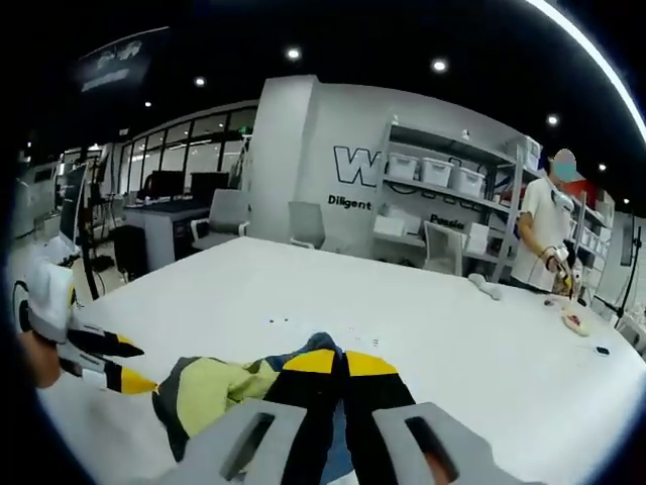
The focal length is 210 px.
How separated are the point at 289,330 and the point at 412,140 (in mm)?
2358

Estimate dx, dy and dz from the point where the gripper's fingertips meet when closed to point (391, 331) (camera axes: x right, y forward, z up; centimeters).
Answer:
(11.9, 33.3, -12.8)

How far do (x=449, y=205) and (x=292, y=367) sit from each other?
276.1 centimetres

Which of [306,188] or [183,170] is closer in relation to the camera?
[306,188]

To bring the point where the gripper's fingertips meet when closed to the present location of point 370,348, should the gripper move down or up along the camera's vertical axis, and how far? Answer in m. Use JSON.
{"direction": "down", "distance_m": 0.138}

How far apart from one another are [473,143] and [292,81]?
2255 millimetres

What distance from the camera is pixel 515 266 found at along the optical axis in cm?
94.6

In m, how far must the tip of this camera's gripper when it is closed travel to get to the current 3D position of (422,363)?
0.33

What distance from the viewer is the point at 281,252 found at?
908 millimetres

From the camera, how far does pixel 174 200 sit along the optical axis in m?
2.25

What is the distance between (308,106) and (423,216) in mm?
1943

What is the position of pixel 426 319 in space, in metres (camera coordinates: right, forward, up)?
(0.249, 0.524, -0.182)

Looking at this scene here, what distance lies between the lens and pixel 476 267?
7.558 feet

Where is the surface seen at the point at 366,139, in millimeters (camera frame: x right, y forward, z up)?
(387, 2319, 1375)

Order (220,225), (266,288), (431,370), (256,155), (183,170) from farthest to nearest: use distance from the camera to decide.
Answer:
1. (183,170)
2. (256,155)
3. (220,225)
4. (266,288)
5. (431,370)

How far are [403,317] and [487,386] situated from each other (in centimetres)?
29.1

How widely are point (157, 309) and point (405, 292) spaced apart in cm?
73.0

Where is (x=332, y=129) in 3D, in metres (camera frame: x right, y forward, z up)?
(-0.032, 2.349, 1.537)

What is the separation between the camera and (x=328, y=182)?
8.267ft

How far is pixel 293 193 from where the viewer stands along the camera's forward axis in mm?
2357

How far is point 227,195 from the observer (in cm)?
204.0

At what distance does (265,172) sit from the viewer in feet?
7.65

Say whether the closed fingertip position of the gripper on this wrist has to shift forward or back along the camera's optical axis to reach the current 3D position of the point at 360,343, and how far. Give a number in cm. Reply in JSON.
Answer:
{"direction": "forward", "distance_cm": 28.4}

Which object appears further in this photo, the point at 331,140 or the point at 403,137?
the point at 331,140

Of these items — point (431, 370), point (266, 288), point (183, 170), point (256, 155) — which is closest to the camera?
point (431, 370)

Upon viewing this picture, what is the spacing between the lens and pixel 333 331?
438 mm

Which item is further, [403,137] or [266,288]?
[403,137]
